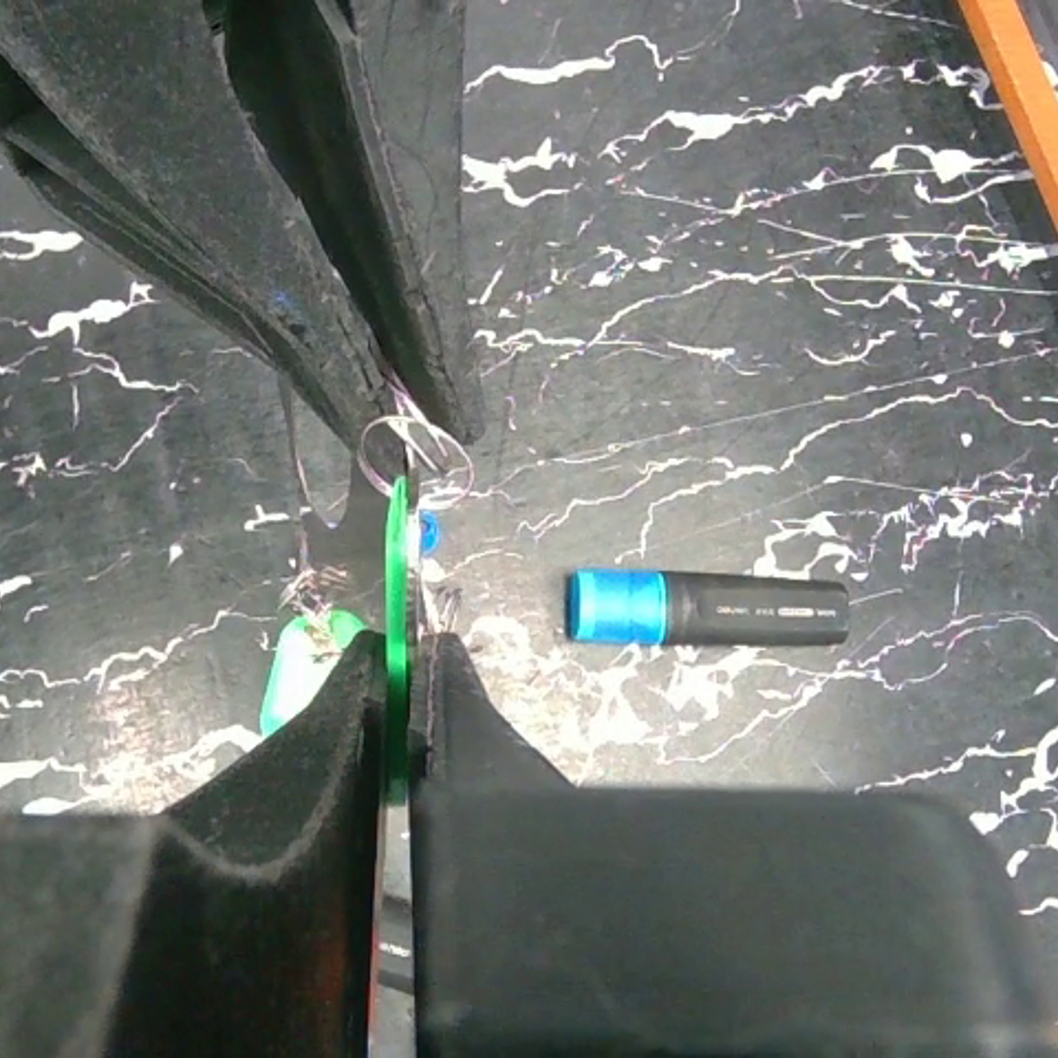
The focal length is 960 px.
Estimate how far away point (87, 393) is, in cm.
35.5
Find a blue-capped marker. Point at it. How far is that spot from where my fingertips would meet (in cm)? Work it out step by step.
Where the fingertips would meet: at (405, 652), depth ≈ 14.9 cm
Blue-capped marker: at (644, 607), depth ≈ 34.6 cm
Ahead = object depth − fingertip depth = 34.6 − 14.9 = 19.7 cm
Right of the fingertips ≈ 7.6 cm
Down from the fingertips ≈ 0.7 cm
Straight-line distance = √(ahead² + right² + down²) = √(19.7² + 7.6² + 0.7²) = 21.1 cm
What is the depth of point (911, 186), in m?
0.40
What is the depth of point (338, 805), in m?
0.08
